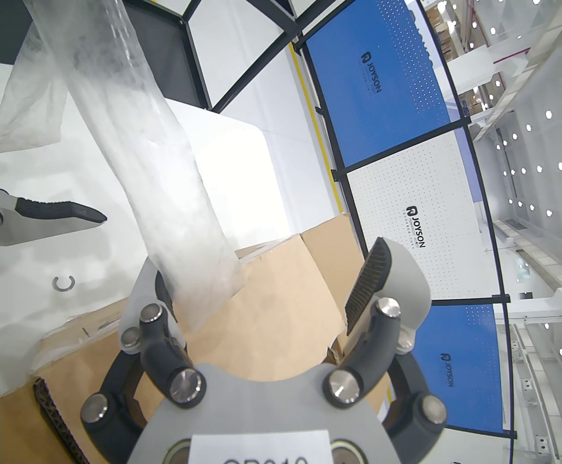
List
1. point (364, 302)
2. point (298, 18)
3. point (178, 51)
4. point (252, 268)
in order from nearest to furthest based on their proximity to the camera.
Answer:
point (364, 302), point (252, 268), point (298, 18), point (178, 51)

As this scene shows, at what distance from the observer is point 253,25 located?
1.588 metres

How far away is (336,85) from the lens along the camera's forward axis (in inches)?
80.92

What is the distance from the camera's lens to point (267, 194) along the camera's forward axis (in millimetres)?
466

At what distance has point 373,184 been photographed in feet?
6.855

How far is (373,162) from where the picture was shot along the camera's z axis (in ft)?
6.681

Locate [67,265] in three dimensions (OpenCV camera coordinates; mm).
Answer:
(-218, 29, 219)

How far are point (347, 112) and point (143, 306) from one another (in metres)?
2.492

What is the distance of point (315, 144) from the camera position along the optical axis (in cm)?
201.8

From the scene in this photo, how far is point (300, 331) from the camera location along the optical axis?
204 millimetres

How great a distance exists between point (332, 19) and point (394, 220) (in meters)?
2.101

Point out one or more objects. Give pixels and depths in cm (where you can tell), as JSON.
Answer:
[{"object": "box", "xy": [281, 299], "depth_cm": 20.2}, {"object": "bag", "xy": [167, 184]}]

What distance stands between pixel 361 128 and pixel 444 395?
283.1cm

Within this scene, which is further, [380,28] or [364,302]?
[380,28]

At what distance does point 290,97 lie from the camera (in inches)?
71.81

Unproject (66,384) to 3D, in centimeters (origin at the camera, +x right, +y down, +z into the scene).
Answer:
(-9.7, 6.9, 9.5)

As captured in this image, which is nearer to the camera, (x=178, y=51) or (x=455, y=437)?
(x=178, y=51)

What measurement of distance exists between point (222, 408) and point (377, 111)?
2431 millimetres
